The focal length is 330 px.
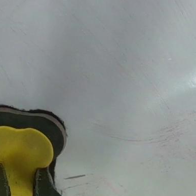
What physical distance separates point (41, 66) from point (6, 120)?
2.6cm

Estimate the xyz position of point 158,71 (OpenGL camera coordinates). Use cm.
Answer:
(2.1, 0.9, -13.0)

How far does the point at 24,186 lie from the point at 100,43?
59 mm

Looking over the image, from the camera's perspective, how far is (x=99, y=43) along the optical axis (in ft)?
0.411

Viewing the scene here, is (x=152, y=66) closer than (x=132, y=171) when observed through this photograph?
Yes

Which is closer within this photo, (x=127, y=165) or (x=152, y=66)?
(x=152, y=66)

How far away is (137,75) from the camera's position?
0.132m

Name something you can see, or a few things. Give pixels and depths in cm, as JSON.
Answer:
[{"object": "whiteboard", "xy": [125, 34], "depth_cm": 12.3}, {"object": "eraser", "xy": [15, 146], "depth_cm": 12.7}]

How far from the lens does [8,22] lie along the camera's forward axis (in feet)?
0.398

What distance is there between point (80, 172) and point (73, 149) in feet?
0.043

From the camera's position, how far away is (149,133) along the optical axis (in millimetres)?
144

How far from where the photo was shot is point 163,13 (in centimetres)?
11.9

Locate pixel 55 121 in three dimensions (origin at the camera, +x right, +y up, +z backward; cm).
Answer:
(-1.8, -1.0, -13.7)

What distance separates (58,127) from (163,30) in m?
0.053

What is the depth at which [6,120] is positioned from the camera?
13.0cm

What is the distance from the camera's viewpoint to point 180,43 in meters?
0.124

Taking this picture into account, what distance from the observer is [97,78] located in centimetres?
13.3
